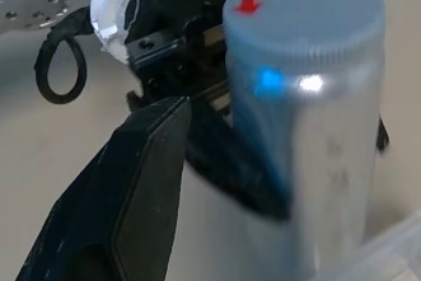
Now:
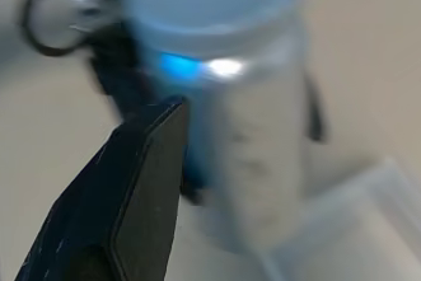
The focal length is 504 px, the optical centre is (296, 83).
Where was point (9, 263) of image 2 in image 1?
out of view
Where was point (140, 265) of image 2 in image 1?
on the gripper
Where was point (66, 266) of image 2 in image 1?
on the gripper
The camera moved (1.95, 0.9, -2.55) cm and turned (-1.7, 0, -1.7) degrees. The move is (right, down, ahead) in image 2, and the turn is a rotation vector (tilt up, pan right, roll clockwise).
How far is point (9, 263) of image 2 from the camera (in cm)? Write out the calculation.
In image 1: out of view, so can't triangulate
Depth ≈ 29.1 cm
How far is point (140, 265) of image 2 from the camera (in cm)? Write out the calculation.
In image 1: it moves with the camera, so can't triangulate
Depth ≈ 8.6 cm
